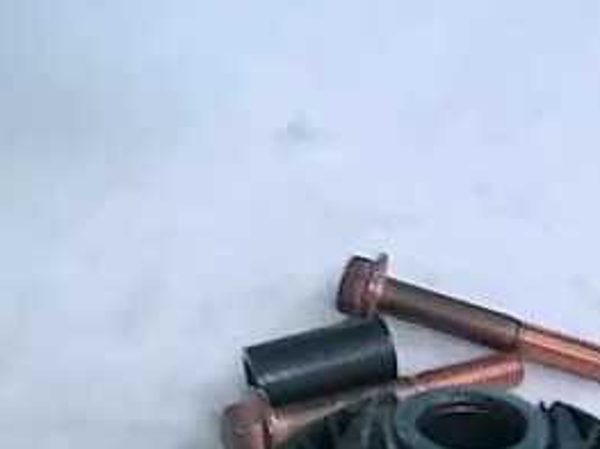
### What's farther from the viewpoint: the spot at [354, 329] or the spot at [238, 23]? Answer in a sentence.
Comparing how far the spot at [354, 329] and the spot at [238, 23] are from the camera, the farther is the spot at [238, 23].

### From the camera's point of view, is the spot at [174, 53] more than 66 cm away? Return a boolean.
false

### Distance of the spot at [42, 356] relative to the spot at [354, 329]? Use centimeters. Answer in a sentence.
The spot at [42, 356] lies at a distance from the spot at [354, 329] of about 8 cm.

